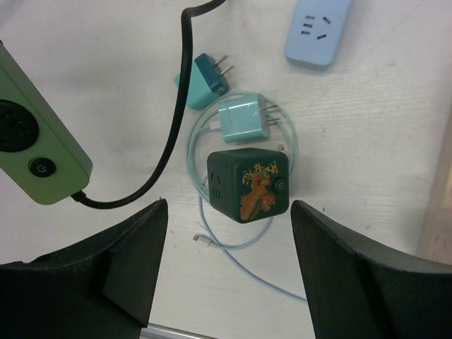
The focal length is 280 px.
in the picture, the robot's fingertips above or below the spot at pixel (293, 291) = Above.
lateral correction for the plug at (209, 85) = Left.
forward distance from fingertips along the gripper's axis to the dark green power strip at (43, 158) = 6 cm.
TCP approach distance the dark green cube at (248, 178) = 6 cm.
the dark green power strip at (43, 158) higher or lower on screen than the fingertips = Higher.
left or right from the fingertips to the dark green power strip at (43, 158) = Left.
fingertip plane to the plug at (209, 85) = 16 cm.
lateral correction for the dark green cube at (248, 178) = Right.
